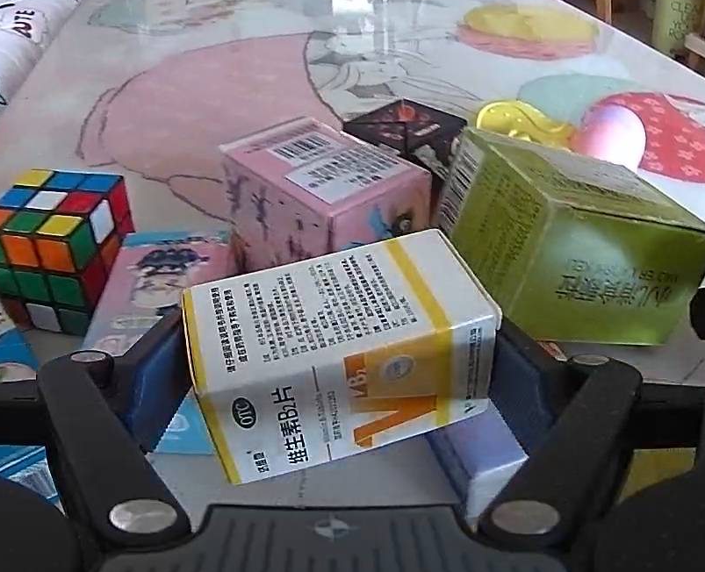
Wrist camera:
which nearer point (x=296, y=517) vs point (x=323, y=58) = point (x=296, y=517)
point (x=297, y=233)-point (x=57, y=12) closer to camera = point (x=297, y=233)
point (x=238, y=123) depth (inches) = 15.2
